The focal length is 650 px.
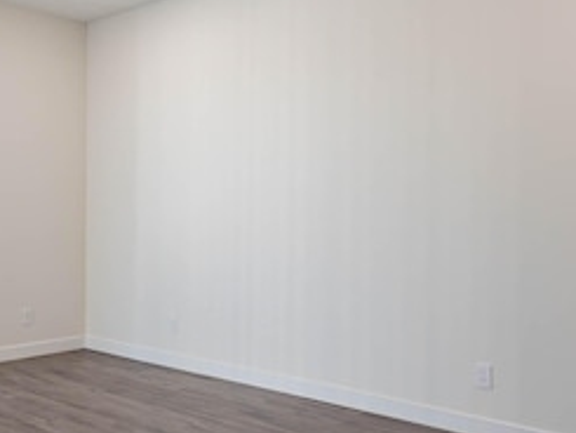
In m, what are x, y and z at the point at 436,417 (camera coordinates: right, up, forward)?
(0.81, -1.17, 3.99)

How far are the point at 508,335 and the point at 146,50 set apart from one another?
11.7 feet

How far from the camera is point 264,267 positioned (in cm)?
476

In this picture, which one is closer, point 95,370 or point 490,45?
point 490,45

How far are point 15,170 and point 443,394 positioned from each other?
375 centimetres

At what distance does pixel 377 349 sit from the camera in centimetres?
422

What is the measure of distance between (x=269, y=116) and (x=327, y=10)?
81 centimetres

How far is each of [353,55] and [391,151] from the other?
69 cm

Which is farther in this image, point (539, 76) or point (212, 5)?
point (212, 5)

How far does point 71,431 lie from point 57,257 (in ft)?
8.02

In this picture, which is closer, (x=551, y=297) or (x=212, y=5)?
(x=551, y=297)

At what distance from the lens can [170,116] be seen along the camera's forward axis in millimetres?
5308

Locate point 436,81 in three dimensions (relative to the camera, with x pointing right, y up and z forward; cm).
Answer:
(82, 79, 403)

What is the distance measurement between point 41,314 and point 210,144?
2.17m

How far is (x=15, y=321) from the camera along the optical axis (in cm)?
527

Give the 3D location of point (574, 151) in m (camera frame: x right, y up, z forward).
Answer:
(1.39, 0.32, 3.61)

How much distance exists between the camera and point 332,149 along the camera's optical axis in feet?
14.5

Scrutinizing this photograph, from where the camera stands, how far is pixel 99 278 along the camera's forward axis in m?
5.79

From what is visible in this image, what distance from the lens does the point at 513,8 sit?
12.5 feet

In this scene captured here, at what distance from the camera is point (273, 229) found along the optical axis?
4.70m

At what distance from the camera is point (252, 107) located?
4.82 m
